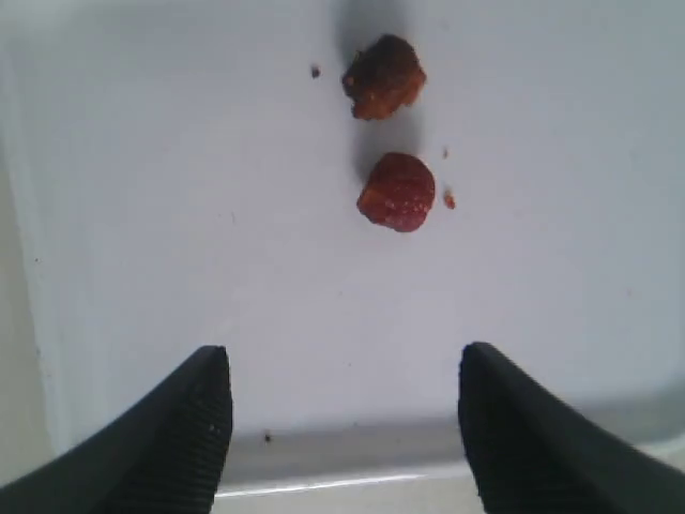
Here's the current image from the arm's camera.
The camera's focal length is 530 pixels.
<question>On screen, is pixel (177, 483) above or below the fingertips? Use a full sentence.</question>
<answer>In the picture, pixel (177, 483) is below the fingertips.</answer>
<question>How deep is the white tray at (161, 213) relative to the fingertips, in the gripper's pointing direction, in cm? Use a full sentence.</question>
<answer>Ignoring sideways offset, the white tray at (161, 213) is ahead of the fingertips along the approach axis by 8.2 cm.</answer>
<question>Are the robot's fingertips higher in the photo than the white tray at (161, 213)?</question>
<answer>No.</answer>
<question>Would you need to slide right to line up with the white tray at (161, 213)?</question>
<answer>no</answer>
